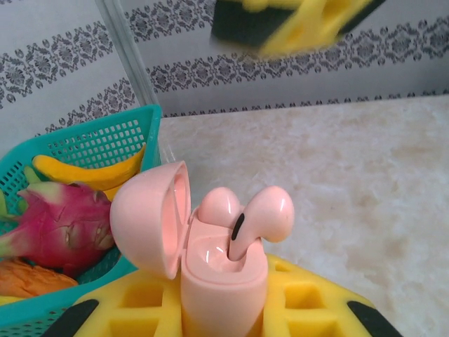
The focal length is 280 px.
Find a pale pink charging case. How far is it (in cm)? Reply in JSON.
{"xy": [156, 232], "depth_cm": 5.6}
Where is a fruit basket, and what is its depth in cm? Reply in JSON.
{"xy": [99, 143], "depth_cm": 48.2}
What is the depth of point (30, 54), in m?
0.49
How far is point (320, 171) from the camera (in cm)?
38.9
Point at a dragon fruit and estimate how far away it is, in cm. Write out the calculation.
Pixel: (63, 233)
Edge pixels: (53, 268), (61, 183)
Span in pixels = √((61 - 53)² + (268 - 183)²) = 85 px
Actual span ≈ 9.3 cm
Distance from the camera = focal length × actual span / span in pixels = 280 × 9.3 / 85 = 30.6 cm
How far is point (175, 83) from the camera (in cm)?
71.7
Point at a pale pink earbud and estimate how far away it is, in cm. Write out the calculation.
Pixel: (267, 217)
Edge pixels: (232, 233), (293, 205)
Span in pixels = √((293 - 232)² + (233 - 205)²) = 67 px
Actual span ≈ 1.7 cm
Distance from the camera = focal length × actual span / span in pixels = 280 × 1.7 / 67 = 7.1 cm
